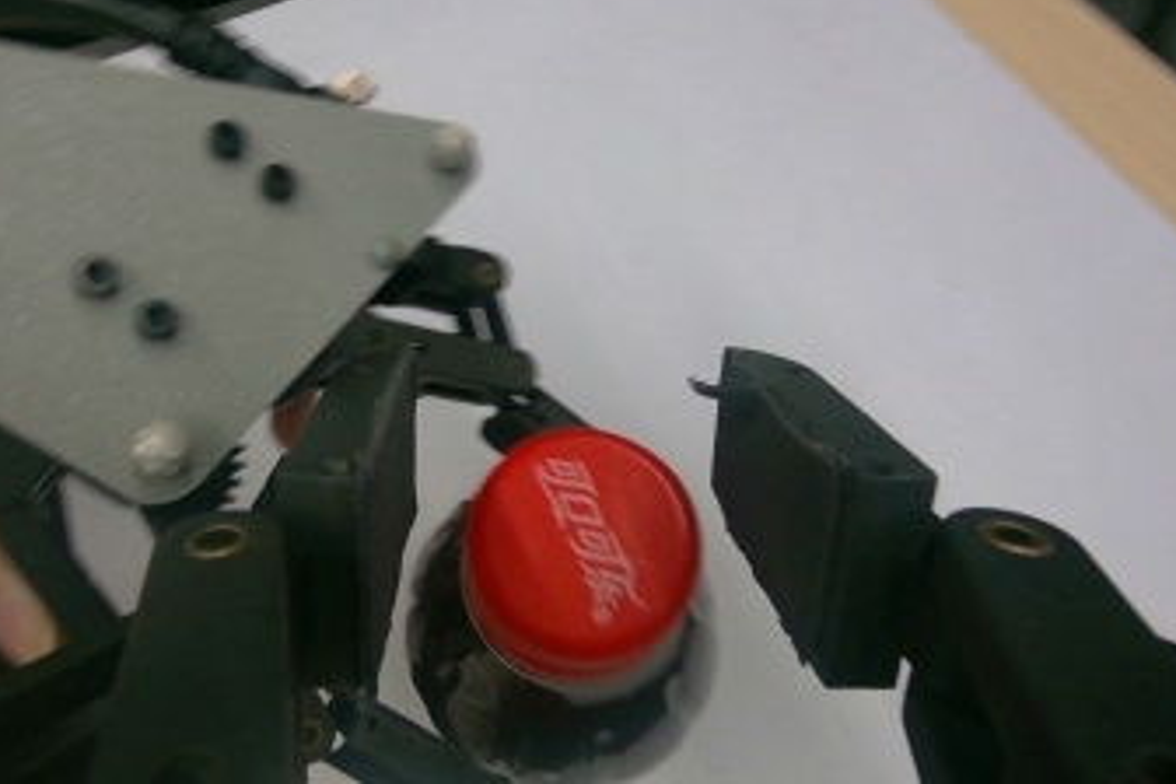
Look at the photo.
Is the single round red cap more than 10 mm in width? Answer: yes
